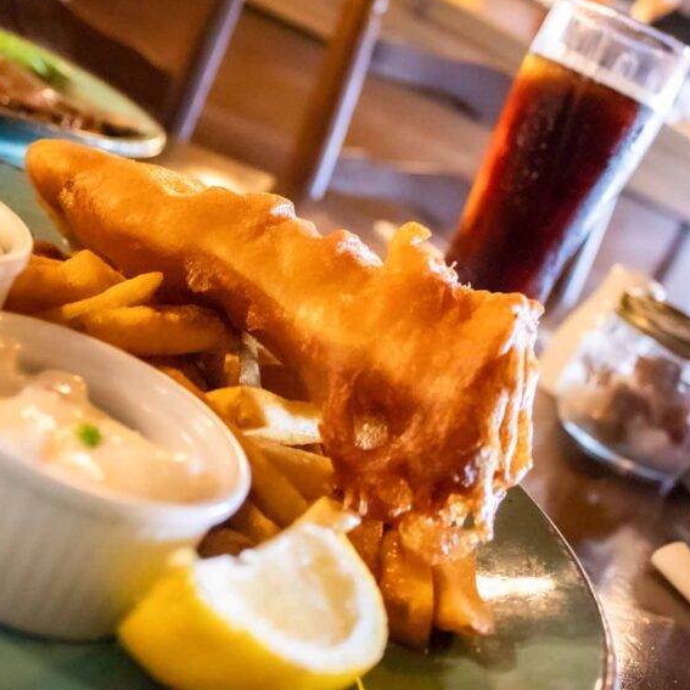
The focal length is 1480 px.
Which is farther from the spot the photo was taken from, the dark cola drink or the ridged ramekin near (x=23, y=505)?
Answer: The dark cola drink.
